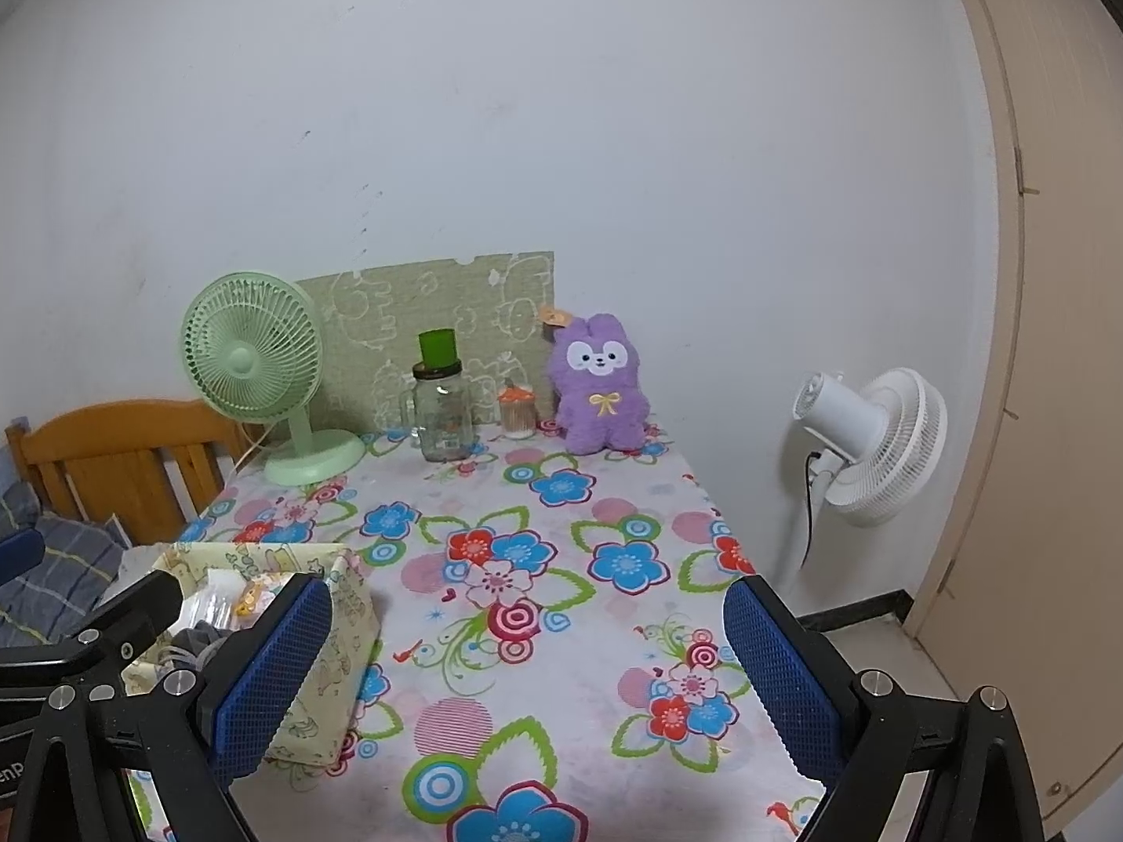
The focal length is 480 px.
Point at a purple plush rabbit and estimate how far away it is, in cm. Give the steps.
Location: (593, 367)
Opposite edges: (558, 392), (637, 378)
Size in the image = √((637 - 558)² + (392 - 378)²) = 80 px
True size ≈ 12.0 cm
Depth = focal length × true size / size in the image = 480 × 12.0 / 80 = 72.0 cm
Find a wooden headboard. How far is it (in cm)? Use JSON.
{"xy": [136, 426], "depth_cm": 78.0}
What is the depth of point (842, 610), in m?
1.095
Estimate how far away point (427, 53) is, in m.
0.573
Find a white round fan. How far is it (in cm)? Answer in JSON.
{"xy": [884, 430], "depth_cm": 63.0}
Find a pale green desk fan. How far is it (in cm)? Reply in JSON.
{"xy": [248, 331], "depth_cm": 53.3}
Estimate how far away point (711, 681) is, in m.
0.322
